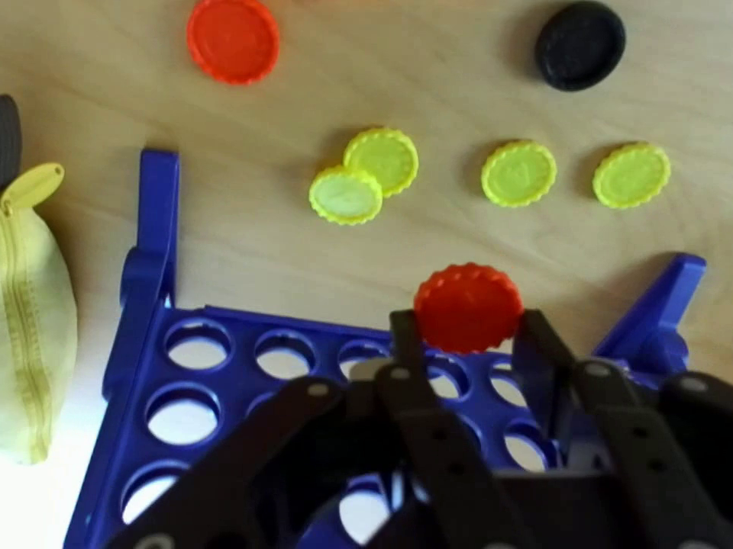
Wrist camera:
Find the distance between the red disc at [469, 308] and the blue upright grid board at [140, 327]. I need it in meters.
0.137 m
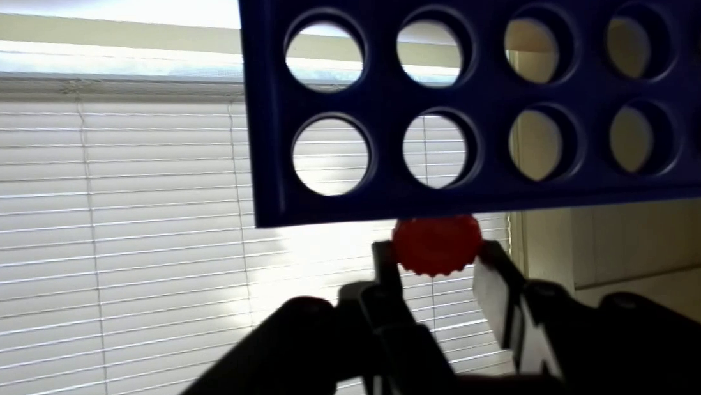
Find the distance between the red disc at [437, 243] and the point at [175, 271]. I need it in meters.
0.598 m
